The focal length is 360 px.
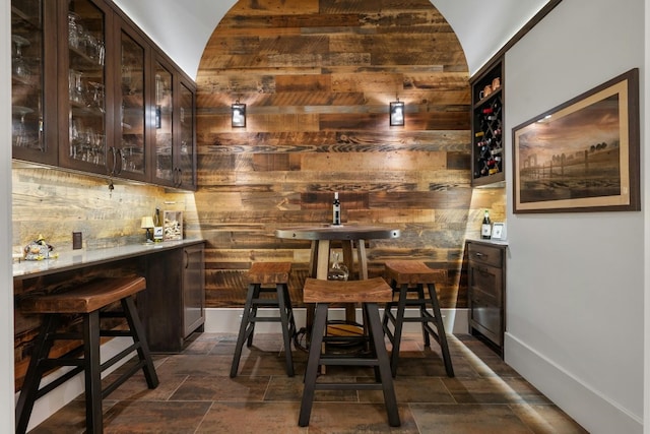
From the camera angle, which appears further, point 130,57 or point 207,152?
point 207,152

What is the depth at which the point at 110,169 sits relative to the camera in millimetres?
2189

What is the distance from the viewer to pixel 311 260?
8.94 feet

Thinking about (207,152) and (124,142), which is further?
(207,152)

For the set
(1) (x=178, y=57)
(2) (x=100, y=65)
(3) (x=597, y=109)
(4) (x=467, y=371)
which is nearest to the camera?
(3) (x=597, y=109)

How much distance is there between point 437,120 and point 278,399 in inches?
110

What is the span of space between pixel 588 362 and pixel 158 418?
7.71 feet

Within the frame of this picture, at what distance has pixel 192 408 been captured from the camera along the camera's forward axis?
2129 millimetres

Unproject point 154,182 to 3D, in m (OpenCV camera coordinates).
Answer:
(-1.29, -0.26, 2.72)

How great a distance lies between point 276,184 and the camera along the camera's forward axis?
351 centimetres

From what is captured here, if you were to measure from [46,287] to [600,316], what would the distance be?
2.96m

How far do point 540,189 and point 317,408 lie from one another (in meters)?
1.95

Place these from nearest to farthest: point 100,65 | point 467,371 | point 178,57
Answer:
point 100,65 → point 467,371 → point 178,57

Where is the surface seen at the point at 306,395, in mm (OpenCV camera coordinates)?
(-101, 959, 1930)

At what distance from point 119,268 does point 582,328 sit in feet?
10.1

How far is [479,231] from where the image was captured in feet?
11.4

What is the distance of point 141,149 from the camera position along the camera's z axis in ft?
8.42

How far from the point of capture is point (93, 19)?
82.7 inches

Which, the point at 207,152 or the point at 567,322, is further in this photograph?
the point at 207,152

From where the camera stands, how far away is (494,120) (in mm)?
3094

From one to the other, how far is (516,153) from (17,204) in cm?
314

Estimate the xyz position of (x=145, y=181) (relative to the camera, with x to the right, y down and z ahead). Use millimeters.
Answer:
(-1298, -257, 2605)

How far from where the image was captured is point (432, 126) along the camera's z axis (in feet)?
11.4
